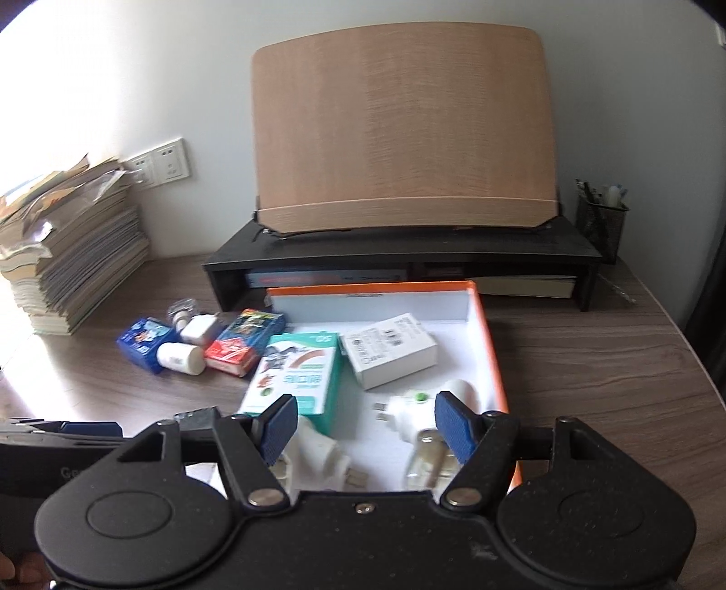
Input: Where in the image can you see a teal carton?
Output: (300, 381)
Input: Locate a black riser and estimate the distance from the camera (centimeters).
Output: (409, 259), 36.0 cm
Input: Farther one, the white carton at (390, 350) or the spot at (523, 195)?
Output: The spot at (523, 195)
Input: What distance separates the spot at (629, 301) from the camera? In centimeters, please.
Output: 35.6 cm
